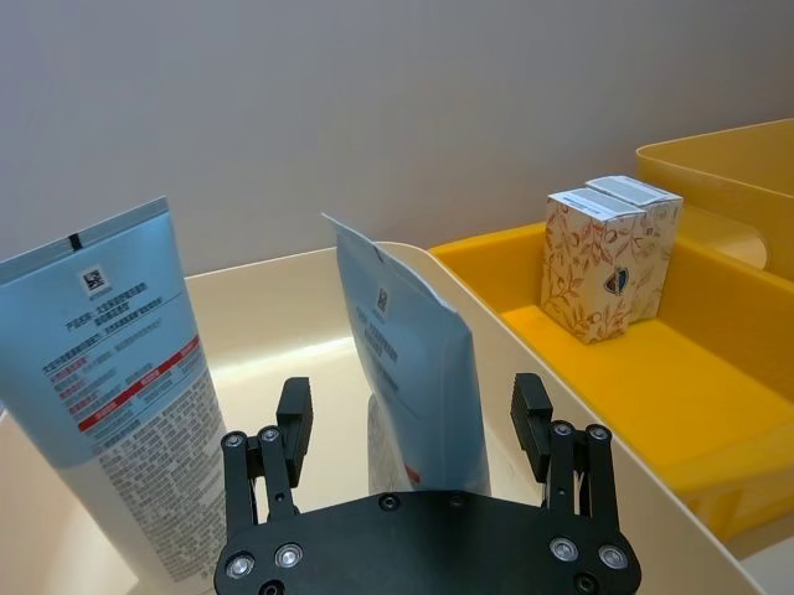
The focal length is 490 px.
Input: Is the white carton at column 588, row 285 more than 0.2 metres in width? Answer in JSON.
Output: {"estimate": false}
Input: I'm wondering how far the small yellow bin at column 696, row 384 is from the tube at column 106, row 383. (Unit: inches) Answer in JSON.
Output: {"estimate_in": 13.2}
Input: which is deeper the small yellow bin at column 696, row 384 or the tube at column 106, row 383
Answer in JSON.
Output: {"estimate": "small yellow bin"}
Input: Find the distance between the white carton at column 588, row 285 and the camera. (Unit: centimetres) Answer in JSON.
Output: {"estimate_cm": 34.0}
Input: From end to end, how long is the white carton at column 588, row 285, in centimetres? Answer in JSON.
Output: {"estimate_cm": 10.7}
